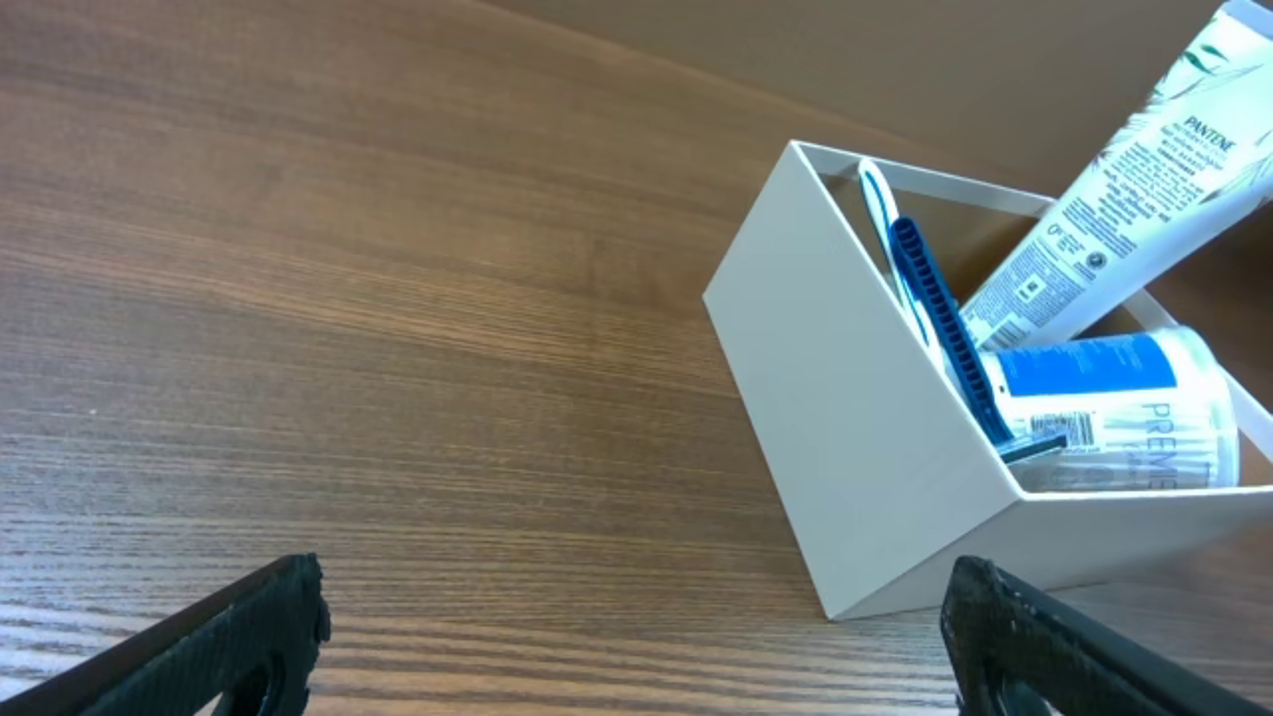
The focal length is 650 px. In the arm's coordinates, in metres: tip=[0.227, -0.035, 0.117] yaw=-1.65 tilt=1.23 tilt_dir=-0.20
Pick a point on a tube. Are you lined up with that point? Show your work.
Tube: at (1178, 178)
Where the gripper would land if lowered vertically: below the picture
Offset right in the picture ≈ 0.234 m
Offset up in the picture ≈ 0.204 m
Picture right, in the arm's axes = (cos(yaw), sin(yaw)) = (cos(-1.65), sin(-1.65)) = (-0.079, -0.997)
Picture up, in the arm's axes = (-sin(yaw), cos(yaw)) = (0.997, -0.079)
Move = offset right × picture right + offset up × picture up = 0.234 × (-0.079, -0.997) + 0.204 × (0.997, -0.079) = (0.185, -0.249) m
Goal = tip + move = (0.227, -0.035) + (0.185, -0.249) = (0.412, -0.284) m
Distance to move = √(0.185² + (-0.249)²) = 0.310 m
Lined up (within 0.02 m)? 0.310 ≥ 0.02, so no
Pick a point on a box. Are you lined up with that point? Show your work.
Box: at (904, 498)
Where the gripper would land if lowered vertically: below the picture
Offset right in the picture ≈ 0.119 m
Offset up in the picture ≈ 0.077 m
Picture right, in the arm's axes = (cos(yaw), sin(yaw)) = (cos(-1.65), sin(-1.65)) = (-0.079, -0.997)
Picture up, in the arm's axes = (-sin(yaw), cos(yaw)) = (0.997, -0.079)
Move = offset right × picture right + offset up × picture up = 0.119 × (-0.079, -0.997) + 0.077 × (0.997, -0.079) = (0.067, -0.125) m
Goal = tip + move = (0.227, -0.035) + (0.067, -0.125) = (0.294, -0.160) m
Distance to move = √(0.067² + (-0.125)²) = 0.142 m
Lined up (within 0.02 m)? 0.142 ≥ 0.02, so no
